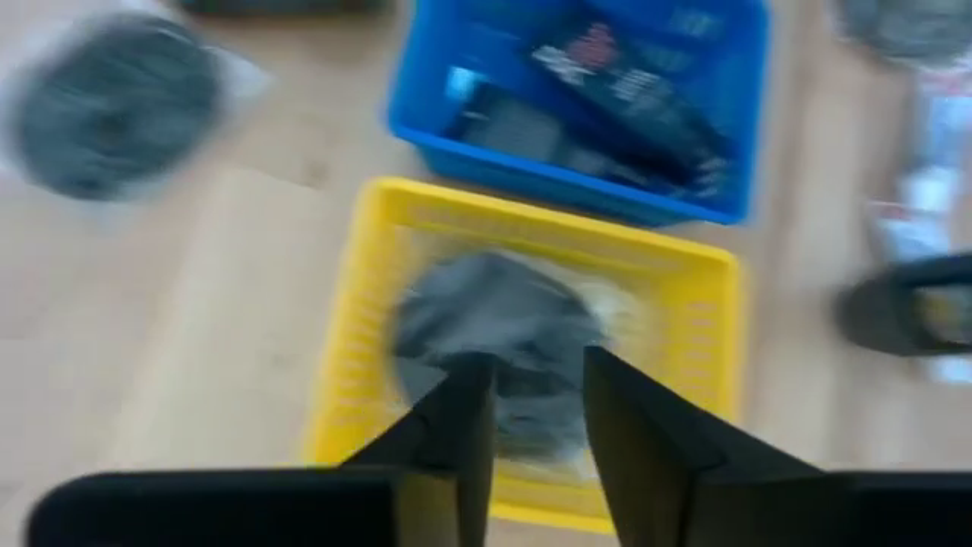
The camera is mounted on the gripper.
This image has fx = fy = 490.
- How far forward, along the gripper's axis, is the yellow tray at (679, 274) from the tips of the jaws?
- I'd say 104 mm.
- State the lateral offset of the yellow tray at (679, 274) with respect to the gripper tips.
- About 72 mm right.
